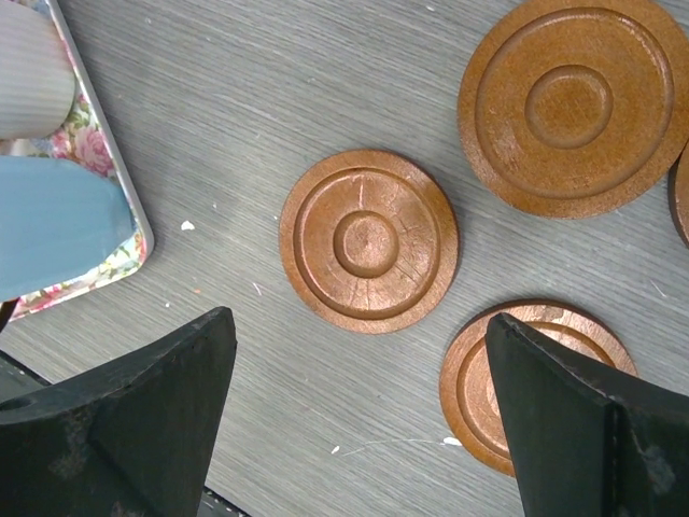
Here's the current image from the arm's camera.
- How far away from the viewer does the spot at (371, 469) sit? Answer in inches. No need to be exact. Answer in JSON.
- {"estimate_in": 12}
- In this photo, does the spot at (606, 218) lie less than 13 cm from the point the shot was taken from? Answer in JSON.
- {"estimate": false}
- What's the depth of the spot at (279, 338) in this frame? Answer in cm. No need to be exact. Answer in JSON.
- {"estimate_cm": 32}
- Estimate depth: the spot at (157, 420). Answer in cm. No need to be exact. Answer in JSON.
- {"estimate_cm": 10}
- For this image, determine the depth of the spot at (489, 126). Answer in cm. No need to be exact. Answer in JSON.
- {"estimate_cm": 24}
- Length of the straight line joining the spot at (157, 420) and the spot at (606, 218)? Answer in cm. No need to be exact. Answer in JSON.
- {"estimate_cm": 23}
